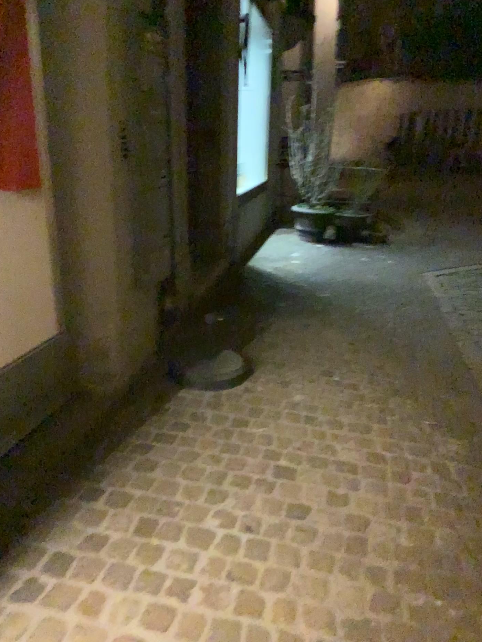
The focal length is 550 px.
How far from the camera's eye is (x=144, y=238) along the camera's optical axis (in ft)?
9.14

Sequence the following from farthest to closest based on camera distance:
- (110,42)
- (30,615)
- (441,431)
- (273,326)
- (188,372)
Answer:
(273,326), (188,372), (441,431), (110,42), (30,615)

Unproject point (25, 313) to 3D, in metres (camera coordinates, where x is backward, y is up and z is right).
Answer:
(-2.75, 0.04, -1.09)

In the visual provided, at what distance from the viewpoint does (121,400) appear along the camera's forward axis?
2.70 metres

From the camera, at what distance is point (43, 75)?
7.60ft

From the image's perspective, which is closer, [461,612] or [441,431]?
[461,612]

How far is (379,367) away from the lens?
3.29 metres

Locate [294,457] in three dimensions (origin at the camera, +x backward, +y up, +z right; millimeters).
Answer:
(-2324, -581, 225)

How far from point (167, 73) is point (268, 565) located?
2.18 metres

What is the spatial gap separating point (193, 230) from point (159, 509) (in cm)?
319

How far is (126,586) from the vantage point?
163 cm

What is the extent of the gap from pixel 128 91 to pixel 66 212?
62 cm

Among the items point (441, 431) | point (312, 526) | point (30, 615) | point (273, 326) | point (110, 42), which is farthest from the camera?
point (273, 326)

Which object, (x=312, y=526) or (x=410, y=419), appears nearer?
(x=312, y=526)

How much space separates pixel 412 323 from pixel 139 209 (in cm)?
232

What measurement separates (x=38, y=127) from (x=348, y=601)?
2244 millimetres

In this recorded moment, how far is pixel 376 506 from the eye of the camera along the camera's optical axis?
206 cm

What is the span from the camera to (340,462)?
2.31m

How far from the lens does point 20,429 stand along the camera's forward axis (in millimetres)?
2279

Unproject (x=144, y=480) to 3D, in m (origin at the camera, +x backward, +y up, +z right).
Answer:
(-2.13, -0.62, -0.38)

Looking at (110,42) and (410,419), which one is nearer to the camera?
(110,42)

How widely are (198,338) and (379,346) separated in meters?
1.19

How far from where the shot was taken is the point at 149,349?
9.81ft
